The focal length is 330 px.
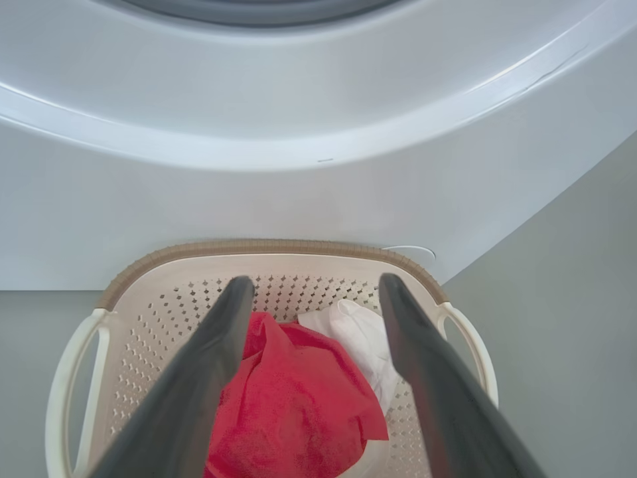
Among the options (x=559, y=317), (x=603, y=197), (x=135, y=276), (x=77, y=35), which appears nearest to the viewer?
(x=77, y=35)

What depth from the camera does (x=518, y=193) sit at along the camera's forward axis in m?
0.25

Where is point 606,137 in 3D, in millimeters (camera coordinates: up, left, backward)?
(66, -188, -205)

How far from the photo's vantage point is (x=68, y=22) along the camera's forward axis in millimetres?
162

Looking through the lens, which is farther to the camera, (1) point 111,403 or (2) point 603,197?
(2) point 603,197

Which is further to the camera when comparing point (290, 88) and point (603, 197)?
point (603, 197)

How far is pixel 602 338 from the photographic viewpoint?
524mm

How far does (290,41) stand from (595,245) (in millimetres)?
757

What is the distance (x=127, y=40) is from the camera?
173 millimetres

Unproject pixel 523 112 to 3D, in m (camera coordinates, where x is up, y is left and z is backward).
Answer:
(0.078, -0.127, -0.198)

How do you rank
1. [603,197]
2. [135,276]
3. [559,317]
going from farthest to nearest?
[603,197]
[559,317]
[135,276]

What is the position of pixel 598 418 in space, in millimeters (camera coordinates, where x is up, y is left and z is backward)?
(-266, -415, -444)

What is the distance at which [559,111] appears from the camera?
19.4 cm

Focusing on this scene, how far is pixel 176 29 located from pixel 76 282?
276mm

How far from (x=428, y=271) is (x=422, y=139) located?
0.644 feet

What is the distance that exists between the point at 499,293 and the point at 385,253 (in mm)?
303

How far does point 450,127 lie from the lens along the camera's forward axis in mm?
210

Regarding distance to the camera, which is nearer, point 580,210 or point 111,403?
point 111,403

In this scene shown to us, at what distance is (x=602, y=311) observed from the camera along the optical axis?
55.7 cm

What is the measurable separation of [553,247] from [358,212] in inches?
20.42

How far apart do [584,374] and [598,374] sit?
0.03 metres

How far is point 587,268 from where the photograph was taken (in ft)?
1.97

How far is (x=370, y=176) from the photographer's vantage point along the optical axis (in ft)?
0.80
